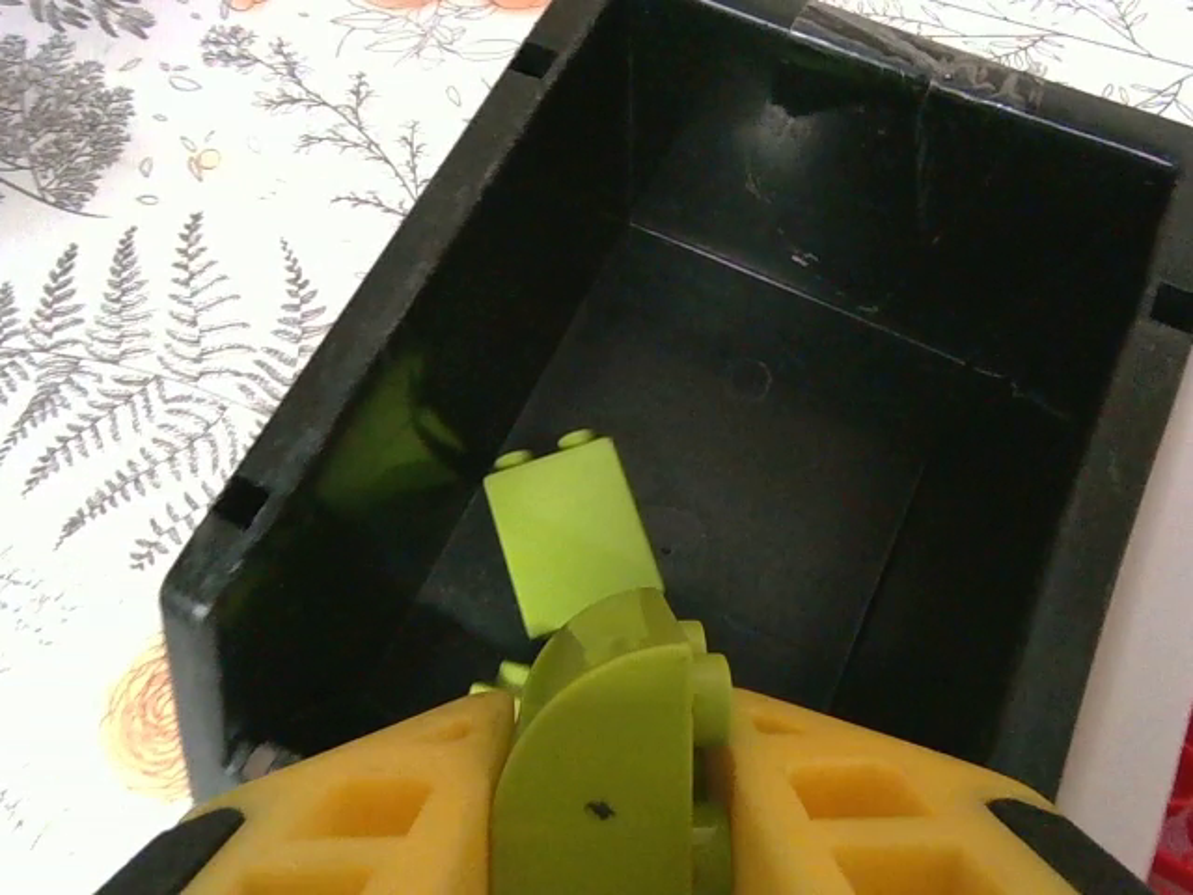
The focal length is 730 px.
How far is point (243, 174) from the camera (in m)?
0.219
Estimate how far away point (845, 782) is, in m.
0.071
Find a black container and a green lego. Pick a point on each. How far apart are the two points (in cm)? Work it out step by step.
Black container: pixel (860, 275), depth ~ 17.8 cm
Green lego: pixel (565, 513), depth ~ 16.4 cm
Offset in the image plane ~ 9.1 cm
Depth offset = 17.8 - 16.4 = 1.4 cm
Straight-line distance = sqrt(offset in the image plane**2 + depth offset**2) = sqrt(9.1**2 + 1.4**2) = 9.2 cm
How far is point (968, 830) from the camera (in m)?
0.059
